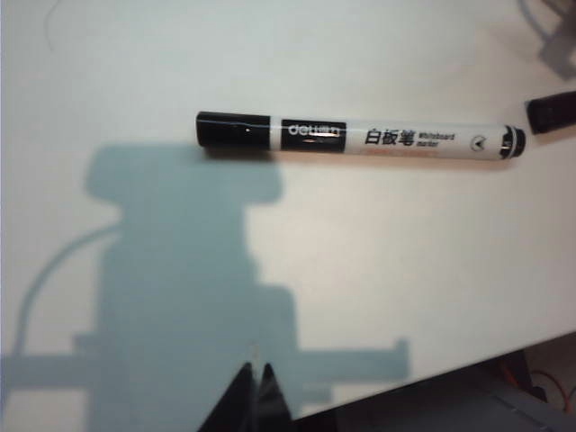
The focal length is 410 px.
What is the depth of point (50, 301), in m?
0.181
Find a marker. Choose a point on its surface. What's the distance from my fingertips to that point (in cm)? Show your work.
Where the fingertips would meet: at (255, 380), depth ≈ 9.5 cm
Marker: at (219, 130), depth ≈ 17.1 cm
Ahead = object depth - fingertip depth = 17.1 - 9.5 = 7.6 cm
Right of the fingertips ≈ -2.3 cm
Down from the fingertips ≈ -7.4 cm
Total distance = √(ahead² + right² + down²) = √(7.6² + (-2.3)² + (-7.4)²) = 10.9 cm
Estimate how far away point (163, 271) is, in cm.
18.4
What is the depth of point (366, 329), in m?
0.189
